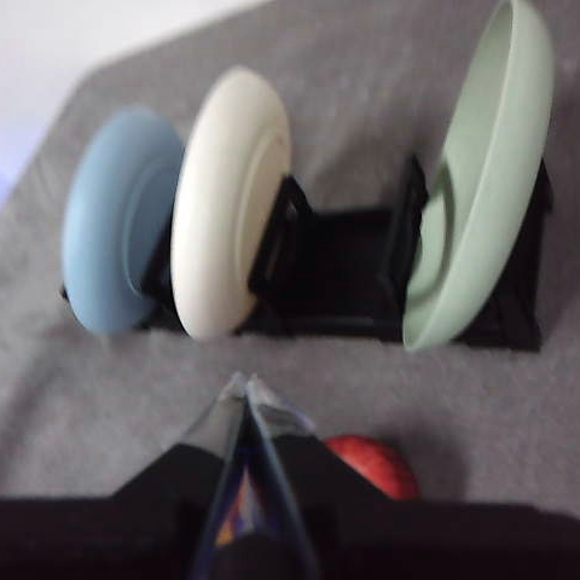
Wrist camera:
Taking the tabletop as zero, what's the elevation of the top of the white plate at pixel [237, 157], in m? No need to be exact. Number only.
0.18
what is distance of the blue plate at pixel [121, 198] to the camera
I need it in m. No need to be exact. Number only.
0.42
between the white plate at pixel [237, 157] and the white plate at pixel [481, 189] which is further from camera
white plate at pixel [237, 157]
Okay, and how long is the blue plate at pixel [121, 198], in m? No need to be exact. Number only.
0.19
